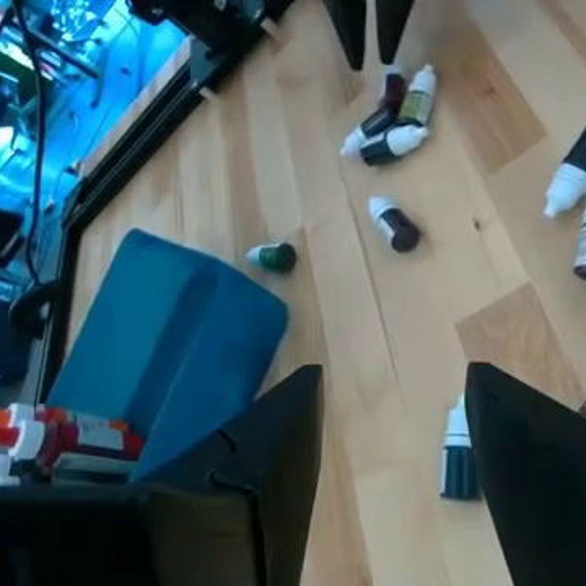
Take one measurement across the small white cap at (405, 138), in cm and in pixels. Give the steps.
Physical size ~ 2.5 cm
Opposite edges: (390, 146), (425, 128)
Apparent size = sqrt((425 - 390)**2 + (146 - 128)**2) = 39 px
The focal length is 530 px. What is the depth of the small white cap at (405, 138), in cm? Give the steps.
Depth = focal length * physical size / apparent size = 530 * 2.5 / 39 = 34.0 cm
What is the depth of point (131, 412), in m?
0.480
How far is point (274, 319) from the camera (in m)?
0.366
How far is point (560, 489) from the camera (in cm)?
6.8
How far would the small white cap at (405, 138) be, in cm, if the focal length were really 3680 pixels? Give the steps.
Depth = focal length * physical size / apparent size = 3680 * 2.5 / 39 = 235.9 cm
